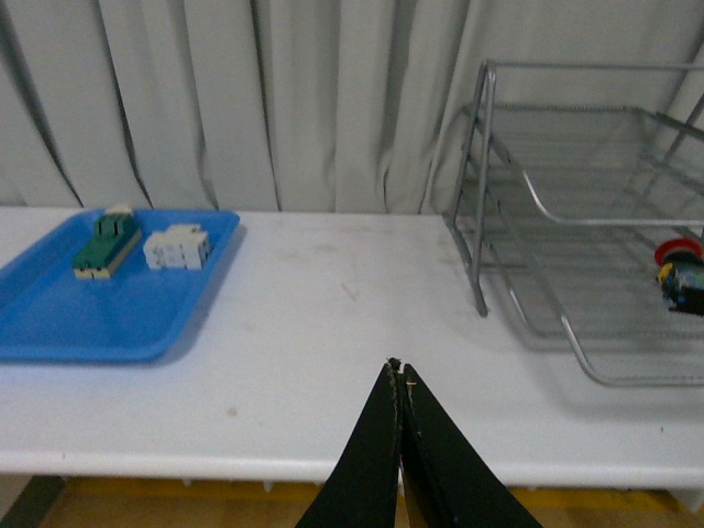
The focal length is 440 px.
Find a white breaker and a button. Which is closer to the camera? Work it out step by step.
White breaker: pixel (177, 248), depth ≈ 58.4 cm
Button: pixel (682, 276), depth ≈ 37.7 cm
Depths: 37.7 < 58.4
Closer to the camera: button
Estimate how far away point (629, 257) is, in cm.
64.0
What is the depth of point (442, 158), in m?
0.68
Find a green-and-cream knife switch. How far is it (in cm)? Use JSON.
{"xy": [106, 241], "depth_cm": 60.6}
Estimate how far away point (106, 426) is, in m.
0.39
